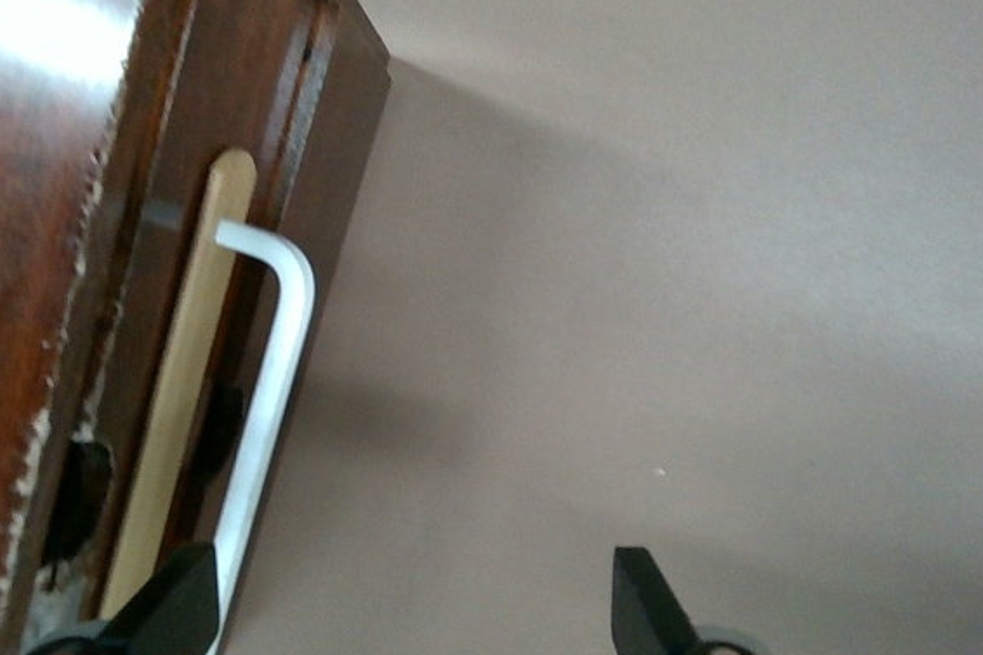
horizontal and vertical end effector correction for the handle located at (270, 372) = left 4.5cm, then up 4.6cm
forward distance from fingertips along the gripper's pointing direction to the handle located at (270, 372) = 3.9cm
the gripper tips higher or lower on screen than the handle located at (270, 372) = lower
